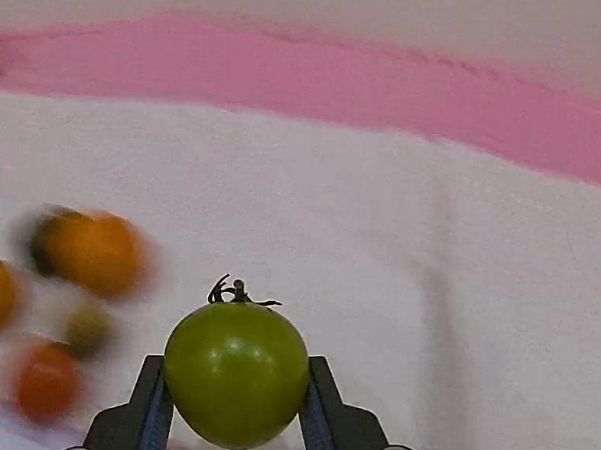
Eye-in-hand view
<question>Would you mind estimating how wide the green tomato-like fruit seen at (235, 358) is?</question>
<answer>Approximately 3.5 centimetres.</answer>
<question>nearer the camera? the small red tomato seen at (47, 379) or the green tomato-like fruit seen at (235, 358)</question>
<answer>That would be the green tomato-like fruit.</answer>
